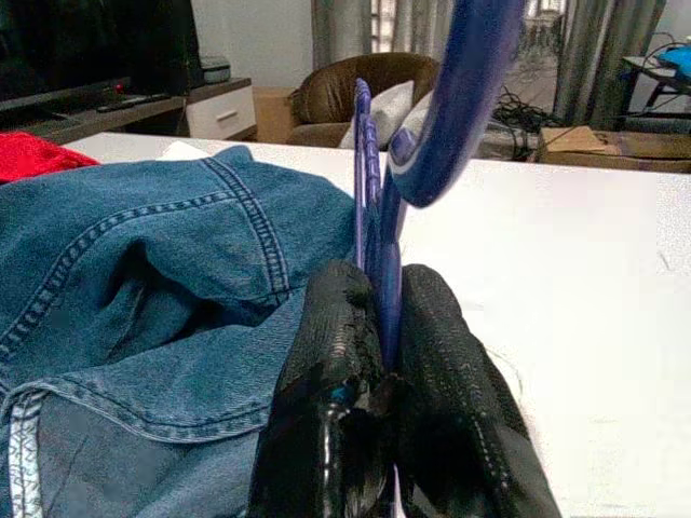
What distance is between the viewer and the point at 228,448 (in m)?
0.18

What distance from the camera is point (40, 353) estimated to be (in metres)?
0.23

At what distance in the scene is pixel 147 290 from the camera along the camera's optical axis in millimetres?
236

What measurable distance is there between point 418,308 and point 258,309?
16.3 cm

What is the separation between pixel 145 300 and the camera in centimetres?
23.8

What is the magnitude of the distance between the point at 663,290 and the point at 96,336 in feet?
1.35

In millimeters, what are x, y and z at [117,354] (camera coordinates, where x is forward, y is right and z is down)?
(237, -120, 52)

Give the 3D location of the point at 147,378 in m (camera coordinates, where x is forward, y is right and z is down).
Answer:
(0.185, -0.081, 0.051)

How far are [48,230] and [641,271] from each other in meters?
0.44

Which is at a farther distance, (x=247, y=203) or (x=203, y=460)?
(x=247, y=203)

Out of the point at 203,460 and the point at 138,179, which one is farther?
the point at 138,179

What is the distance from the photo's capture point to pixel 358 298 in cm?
7.8

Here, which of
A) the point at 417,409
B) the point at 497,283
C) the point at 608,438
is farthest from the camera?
the point at 497,283

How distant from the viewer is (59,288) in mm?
227

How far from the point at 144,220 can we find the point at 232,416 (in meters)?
0.11

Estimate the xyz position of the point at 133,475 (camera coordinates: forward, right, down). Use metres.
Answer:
(0.171, -0.080, 0.084)

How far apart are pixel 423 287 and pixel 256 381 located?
0.397 ft

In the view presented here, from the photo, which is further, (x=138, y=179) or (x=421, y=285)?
(x=138, y=179)

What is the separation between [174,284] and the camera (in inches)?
9.34

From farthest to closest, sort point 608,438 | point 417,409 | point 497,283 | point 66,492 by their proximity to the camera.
point 497,283, point 608,438, point 66,492, point 417,409

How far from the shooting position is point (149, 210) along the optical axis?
22.8 cm

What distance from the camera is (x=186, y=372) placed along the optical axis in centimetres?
18.8
